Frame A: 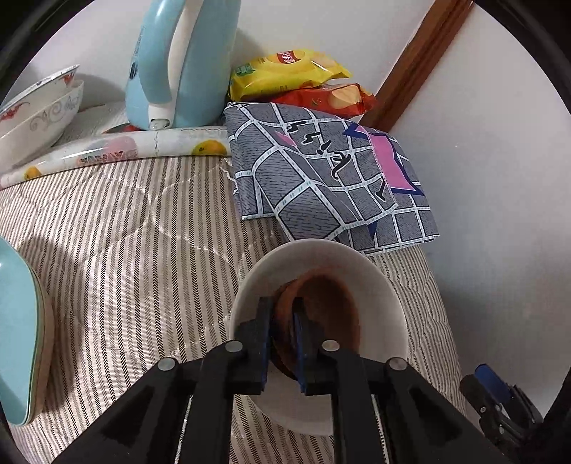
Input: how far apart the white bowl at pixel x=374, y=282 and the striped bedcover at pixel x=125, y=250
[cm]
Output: 19.9 cm.
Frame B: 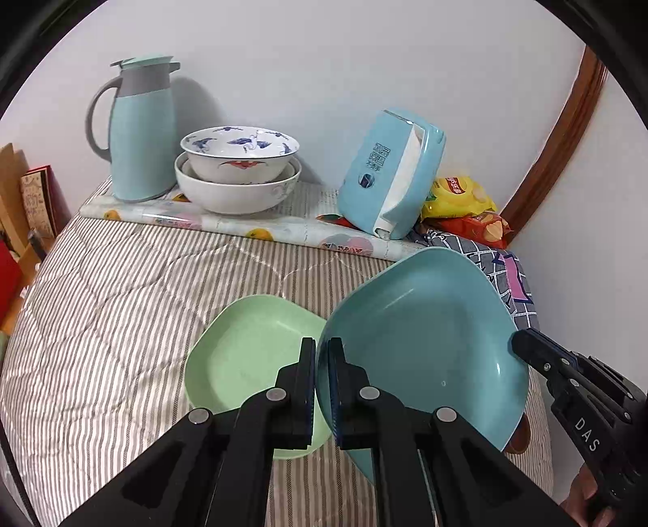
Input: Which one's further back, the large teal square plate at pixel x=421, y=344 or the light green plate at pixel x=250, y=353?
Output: The light green plate.
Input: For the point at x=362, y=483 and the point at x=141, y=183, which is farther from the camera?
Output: The point at x=141, y=183.
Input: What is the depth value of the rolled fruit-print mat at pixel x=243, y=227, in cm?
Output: 31.9 cm.
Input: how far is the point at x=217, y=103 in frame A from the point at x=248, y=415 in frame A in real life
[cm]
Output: 33.0 cm.
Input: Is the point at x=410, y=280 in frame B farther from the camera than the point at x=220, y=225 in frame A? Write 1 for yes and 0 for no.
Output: 0
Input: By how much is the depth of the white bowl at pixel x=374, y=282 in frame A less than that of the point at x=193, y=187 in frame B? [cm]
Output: 12.1 cm.
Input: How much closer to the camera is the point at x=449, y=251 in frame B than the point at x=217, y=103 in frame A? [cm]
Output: 8.4 cm.
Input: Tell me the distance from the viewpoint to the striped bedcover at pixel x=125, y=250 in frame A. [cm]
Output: 14.8 cm.
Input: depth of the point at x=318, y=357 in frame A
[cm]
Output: 7.4 cm.
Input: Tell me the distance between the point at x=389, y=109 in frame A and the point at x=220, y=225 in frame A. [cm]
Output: 47.6 cm.
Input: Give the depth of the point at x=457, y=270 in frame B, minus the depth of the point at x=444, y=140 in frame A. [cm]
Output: -15.4 cm.
